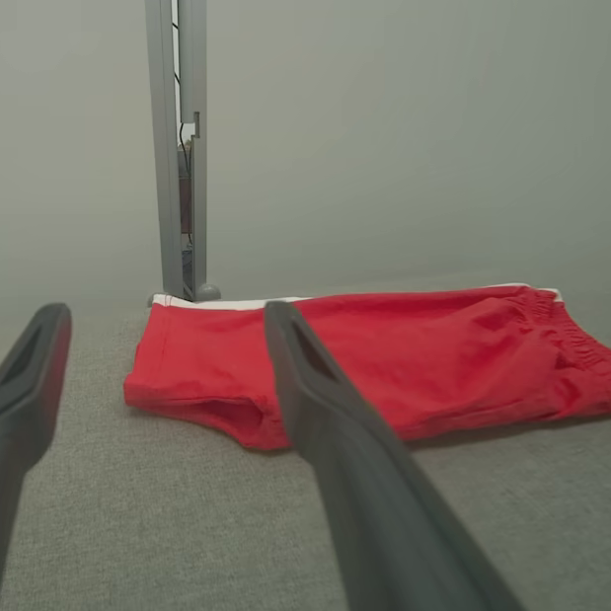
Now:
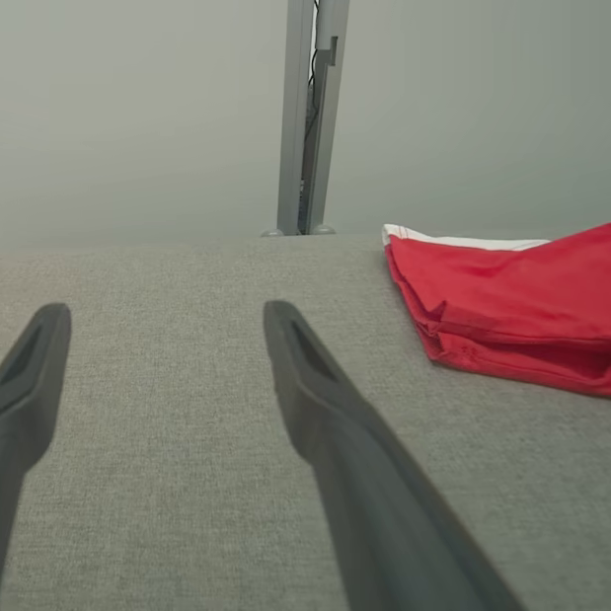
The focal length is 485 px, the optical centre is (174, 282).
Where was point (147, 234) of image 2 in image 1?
[33, 305]
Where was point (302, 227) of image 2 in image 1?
[189, 287]
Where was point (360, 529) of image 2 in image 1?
on the gripper
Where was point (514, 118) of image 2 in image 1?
[365, 176]
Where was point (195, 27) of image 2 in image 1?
[63, 103]
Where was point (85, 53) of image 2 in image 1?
out of view
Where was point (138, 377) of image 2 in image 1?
out of view
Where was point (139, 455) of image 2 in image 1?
out of view
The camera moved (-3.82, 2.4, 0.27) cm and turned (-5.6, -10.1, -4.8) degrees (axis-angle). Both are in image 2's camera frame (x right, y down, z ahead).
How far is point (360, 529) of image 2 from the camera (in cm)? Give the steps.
Same point in image 1: it moves with the camera, so can't triangulate
Depth ≈ 6.2 cm
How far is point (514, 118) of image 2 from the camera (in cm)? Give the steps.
Same point in image 1: (365, 176)
Lens distortion: too large to triangulate
Depth ≈ 61.9 cm
